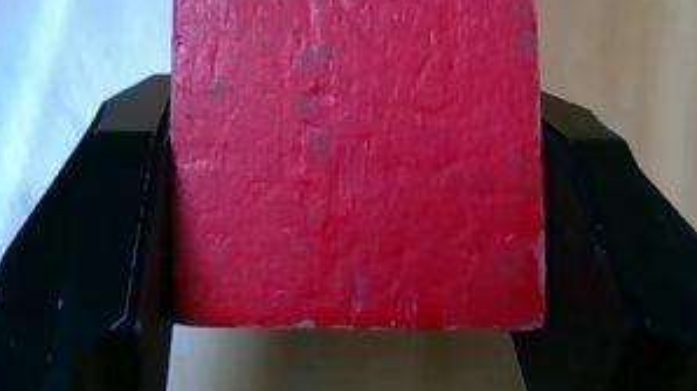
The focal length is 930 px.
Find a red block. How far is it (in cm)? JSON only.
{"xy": [359, 143], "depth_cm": 10.4}
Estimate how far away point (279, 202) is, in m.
0.10
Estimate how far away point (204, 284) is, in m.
0.10
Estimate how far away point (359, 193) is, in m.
0.10
